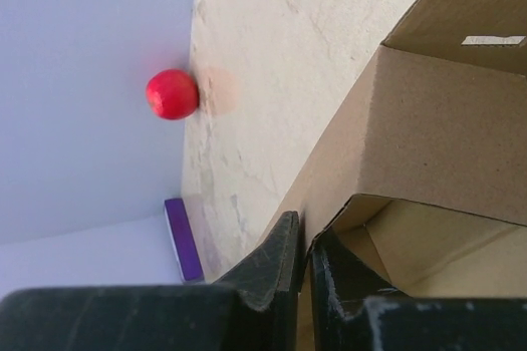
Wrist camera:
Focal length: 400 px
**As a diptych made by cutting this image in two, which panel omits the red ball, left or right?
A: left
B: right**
B

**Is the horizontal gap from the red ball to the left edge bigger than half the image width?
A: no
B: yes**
A

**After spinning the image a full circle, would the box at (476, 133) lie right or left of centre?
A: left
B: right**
B

